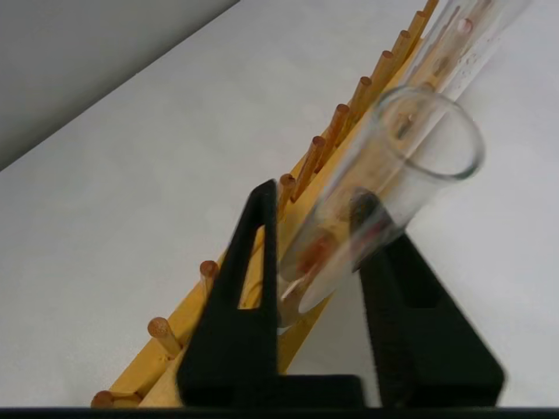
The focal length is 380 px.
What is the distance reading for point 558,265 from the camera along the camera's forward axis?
268 mm

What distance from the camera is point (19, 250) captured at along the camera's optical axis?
22.9 centimetres

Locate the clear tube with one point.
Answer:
(415, 140)

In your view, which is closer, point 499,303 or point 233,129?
point 499,303

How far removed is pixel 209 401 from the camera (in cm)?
6.7

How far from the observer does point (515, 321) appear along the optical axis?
0.244 m

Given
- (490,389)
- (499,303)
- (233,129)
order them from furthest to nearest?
(233,129) > (499,303) > (490,389)

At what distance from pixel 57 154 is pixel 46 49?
69 millimetres

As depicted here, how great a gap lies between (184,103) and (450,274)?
0.236 meters

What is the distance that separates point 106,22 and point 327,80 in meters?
0.179

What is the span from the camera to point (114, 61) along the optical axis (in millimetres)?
287

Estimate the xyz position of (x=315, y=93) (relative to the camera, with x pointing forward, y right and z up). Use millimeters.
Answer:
(322, 31, 99)

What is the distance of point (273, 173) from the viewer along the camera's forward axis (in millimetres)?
278

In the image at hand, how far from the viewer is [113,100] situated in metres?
0.292

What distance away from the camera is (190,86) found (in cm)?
30.9

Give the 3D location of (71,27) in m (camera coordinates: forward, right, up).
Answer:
(0.242, -0.135, 0.118)

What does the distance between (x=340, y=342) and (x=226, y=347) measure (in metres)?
0.167

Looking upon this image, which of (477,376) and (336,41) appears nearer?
(477,376)
